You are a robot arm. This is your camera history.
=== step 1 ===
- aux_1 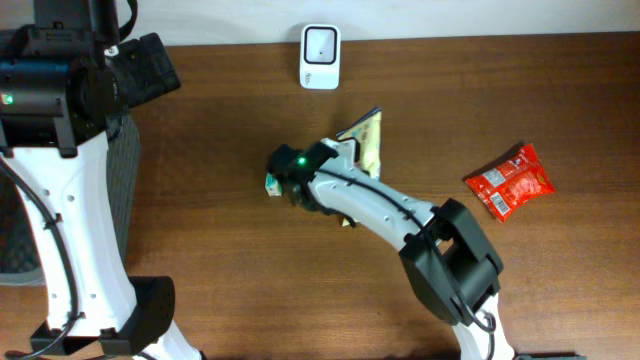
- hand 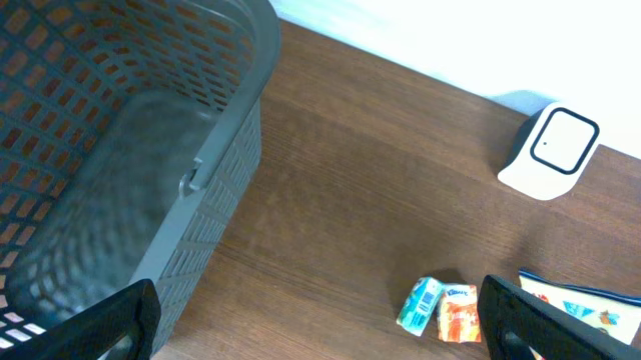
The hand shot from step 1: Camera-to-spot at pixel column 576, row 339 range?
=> I'd estimate 2.4 inches.
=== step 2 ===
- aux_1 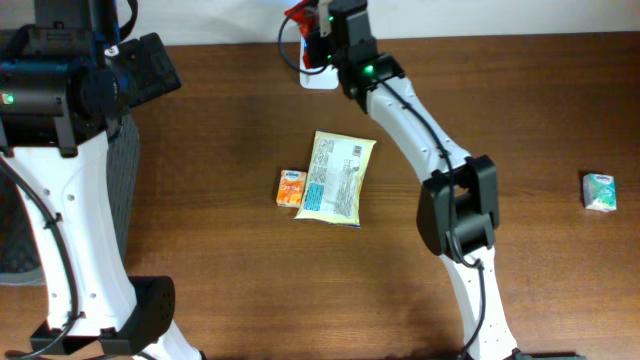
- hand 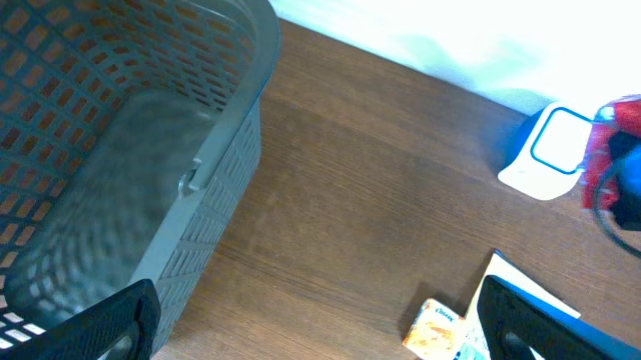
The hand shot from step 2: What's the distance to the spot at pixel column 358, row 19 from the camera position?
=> Maybe 21.3 inches.
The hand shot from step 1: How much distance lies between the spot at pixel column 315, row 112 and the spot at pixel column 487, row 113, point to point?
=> 11.8 inches or so.
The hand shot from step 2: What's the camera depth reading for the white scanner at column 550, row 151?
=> 18.6 inches, roughly.
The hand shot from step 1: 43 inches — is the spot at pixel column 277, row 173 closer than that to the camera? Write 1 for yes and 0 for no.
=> 1
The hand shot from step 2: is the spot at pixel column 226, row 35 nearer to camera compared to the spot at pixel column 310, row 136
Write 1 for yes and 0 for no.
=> 1
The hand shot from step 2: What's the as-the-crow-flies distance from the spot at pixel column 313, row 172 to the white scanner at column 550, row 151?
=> 13.9 inches
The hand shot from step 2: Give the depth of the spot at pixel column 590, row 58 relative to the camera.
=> It's 17.1 inches away.
